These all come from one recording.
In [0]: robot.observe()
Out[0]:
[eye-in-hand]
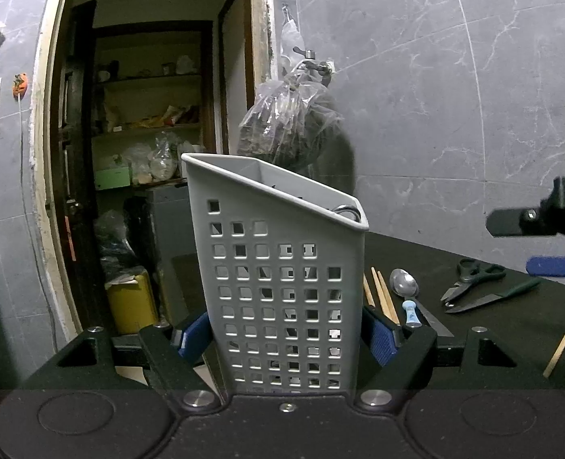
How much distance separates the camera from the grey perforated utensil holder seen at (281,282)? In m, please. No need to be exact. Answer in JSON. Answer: {"answer_m": 0.12}
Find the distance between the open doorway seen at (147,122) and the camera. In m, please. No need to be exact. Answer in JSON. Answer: {"answer_m": 1.87}
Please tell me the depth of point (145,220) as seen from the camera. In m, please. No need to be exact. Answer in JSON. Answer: {"answer_m": 1.70}
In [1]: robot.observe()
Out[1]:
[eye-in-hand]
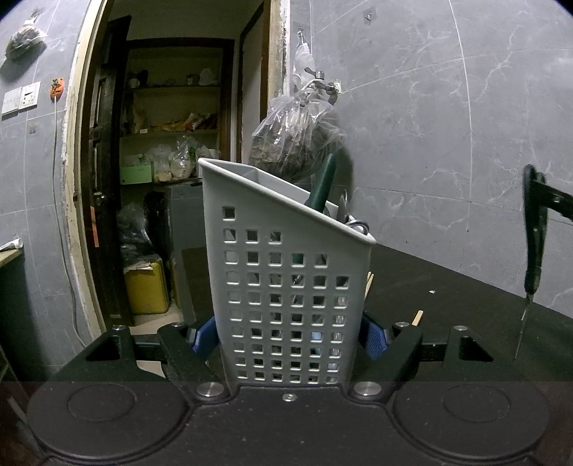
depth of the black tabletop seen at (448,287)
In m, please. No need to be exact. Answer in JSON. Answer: {"answer_m": 0.40}
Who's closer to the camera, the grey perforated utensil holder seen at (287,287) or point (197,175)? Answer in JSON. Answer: {"answer": "grey perforated utensil holder seen at (287,287)"}
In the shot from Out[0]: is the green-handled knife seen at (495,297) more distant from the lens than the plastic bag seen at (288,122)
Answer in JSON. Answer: {"answer": false}
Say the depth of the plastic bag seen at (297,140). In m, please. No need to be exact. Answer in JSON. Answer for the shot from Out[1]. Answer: {"answer_m": 0.61}
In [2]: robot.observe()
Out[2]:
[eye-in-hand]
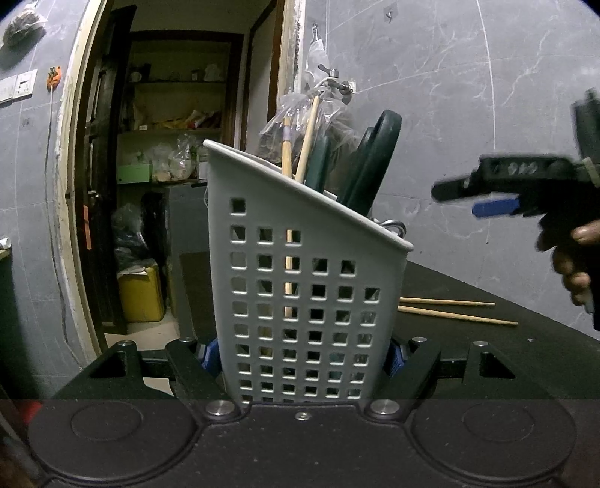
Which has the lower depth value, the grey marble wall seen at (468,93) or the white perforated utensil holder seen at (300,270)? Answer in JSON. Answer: {"answer": "white perforated utensil holder"}
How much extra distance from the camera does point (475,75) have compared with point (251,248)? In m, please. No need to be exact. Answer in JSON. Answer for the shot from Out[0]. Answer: {"answer_m": 0.30}
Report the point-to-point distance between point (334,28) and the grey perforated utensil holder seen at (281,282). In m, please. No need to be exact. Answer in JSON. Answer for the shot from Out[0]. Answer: {"answer_m": 0.89}
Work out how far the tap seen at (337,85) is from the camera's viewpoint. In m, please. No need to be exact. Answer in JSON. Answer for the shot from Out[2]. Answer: {"answer_m": 0.70}
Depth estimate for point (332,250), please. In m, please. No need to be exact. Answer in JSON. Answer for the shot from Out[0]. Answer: {"answer_m": 0.11}
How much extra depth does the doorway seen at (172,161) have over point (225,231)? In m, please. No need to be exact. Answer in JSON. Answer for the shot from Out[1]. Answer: {"answer_m": 1.77}
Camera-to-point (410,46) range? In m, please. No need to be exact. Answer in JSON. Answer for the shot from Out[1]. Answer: {"answer_m": 0.46}
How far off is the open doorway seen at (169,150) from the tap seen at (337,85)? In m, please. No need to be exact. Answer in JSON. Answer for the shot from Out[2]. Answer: {"answer_m": 1.56}
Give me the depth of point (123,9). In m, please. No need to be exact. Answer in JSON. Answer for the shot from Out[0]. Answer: {"answer_m": 1.51}
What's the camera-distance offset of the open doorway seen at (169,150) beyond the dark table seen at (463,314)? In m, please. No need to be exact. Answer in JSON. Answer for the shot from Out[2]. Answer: {"answer_m": 1.42}
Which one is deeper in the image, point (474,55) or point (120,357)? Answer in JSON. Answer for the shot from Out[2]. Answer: {"answer": "point (474,55)"}
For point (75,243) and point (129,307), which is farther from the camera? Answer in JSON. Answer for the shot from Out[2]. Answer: {"answer": "point (129,307)"}
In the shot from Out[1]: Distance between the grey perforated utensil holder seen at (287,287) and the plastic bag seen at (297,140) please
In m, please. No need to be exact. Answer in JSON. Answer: {"answer_m": 0.56}
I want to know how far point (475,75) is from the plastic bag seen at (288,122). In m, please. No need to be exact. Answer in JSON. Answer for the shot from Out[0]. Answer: {"answer_m": 0.41}
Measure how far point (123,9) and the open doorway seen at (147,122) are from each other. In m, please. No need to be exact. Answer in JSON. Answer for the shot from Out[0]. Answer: {"answer_m": 0.93}
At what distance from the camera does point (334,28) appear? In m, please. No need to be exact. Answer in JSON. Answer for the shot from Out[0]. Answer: {"answer_m": 0.74}
